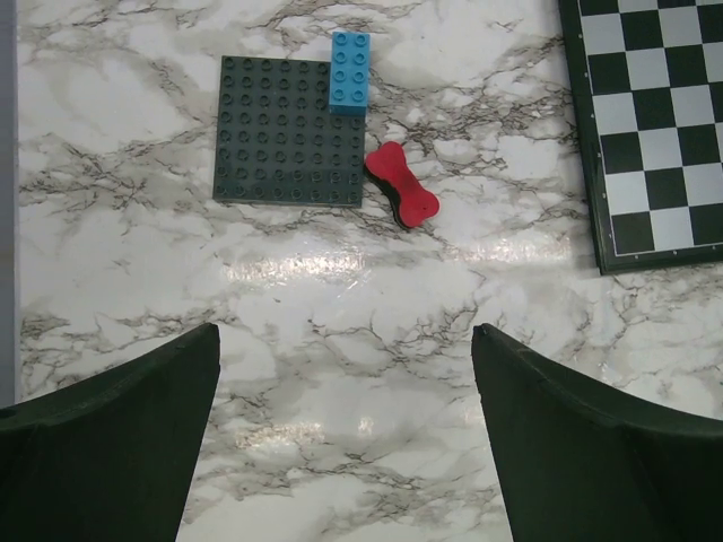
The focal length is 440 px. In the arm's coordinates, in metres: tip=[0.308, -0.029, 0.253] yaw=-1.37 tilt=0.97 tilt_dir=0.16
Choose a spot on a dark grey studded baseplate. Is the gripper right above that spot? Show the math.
Dark grey studded baseplate: pixel (285, 151)
Where the gripper would land: (342, 322)
Offset right in the picture: about -0.050 m
Offset up in the picture: about 0.148 m
Picture right, in the arm's axes = (cos(yaw), sin(yaw)) = (cos(-1.37), sin(-1.37)) = (0.199, -0.980)
Picture up, in the arm's axes = (-sin(yaw), cos(yaw)) = (0.980, 0.199)
Move = offset right * picture right + offset up * picture up = -0.050 * (0.199, -0.980) + 0.148 * (0.980, 0.199) = (0.135, 0.078) m
New position = tip + move = (0.308, -0.029) + (0.135, 0.078) = (0.443, 0.049) m
Distance to move = sqrt(0.135^2 + 0.078^2) = 0.156 m
Lined up (within 0.02 m)? 0.156 >= 0.02, so no
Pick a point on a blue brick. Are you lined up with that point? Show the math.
Blue brick: pixel (350, 45)
Where the gripper would land: (342, 322)
Offset right in the picture: about 0.007 m
Offset up in the picture: about 0.232 m
Picture right, in the arm's axes = (cos(yaw), sin(yaw)) = (cos(-1.37), sin(-1.37)) = (0.199, -0.980)
Picture up, in the arm's axes = (-sin(yaw), cos(yaw)) = (0.980, 0.199)
Move = offset right * picture right + offset up * picture up = 0.007 * (0.199, -0.980) + 0.232 * (0.980, 0.199) = (0.229, 0.039) m
New position = tip + move = (0.308, -0.029) + (0.229, 0.039) = (0.537, 0.010) m
Distance to move = sqrt(0.229^2 + 0.039^2) = 0.232 m
Lined up (within 0.02 m)? 0.232 >= 0.02, so no
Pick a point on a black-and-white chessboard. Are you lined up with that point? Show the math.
Black-and-white chessboard: pixel (644, 57)
Where the gripper would land: (342, 322)
Offset right in the picture: about 0.268 m
Offset up in the picture: about 0.233 m
Picture right, in the arm's axes = (cos(yaw), sin(yaw)) = (cos(-1.37), sin(-1.37)) = (0.199, -0.980)
Picture up, in the arm's axes = (-sin(yaw), cos(yaw)) = (0.980, 0.199)
Move = offset right * picture right + offset up * picture up = 0.268 * (0.199, -0.980) + 0.233 * (0.980, 0.199) = (0.282, -0.216) m
New position = tip + move = (0.308, -0.029) + (0.282, -0.216) = (0.590, -0.245) m
Distance to move = sqrt(0.282^2 + (-0.216)^2) = 0.355 m
Lined up (within 0.02 m)? 0.355 >= 0.02, so no
